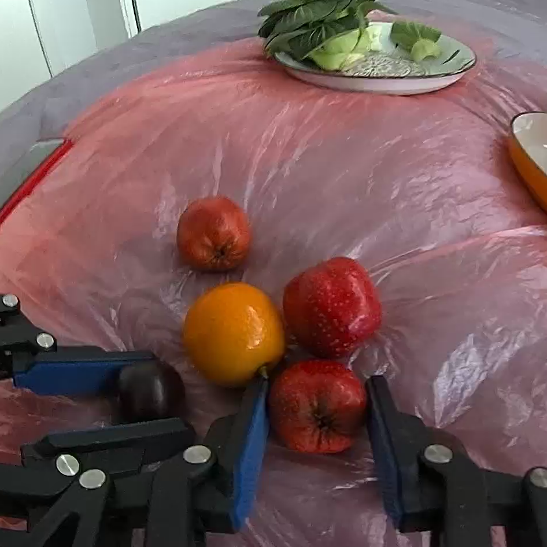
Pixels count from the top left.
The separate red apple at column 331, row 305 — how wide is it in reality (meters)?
0.032 meters
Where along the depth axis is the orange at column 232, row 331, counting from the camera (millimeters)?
114 millimeters
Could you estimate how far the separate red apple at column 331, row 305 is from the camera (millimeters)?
116 millimeters
